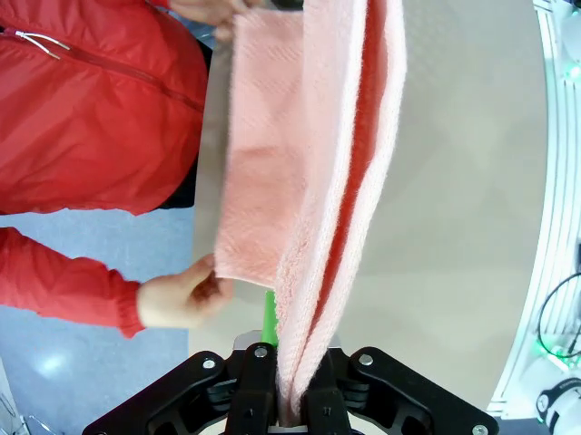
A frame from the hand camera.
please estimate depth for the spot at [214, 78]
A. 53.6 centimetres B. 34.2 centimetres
A.
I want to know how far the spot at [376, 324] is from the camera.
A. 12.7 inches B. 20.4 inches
B.
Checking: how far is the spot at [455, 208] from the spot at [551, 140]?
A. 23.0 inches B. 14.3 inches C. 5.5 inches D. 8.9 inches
B.
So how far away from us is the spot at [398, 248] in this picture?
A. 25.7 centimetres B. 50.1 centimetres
B.
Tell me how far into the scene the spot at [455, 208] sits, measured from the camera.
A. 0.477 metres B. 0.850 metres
A.
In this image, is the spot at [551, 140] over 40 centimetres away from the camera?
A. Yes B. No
A.
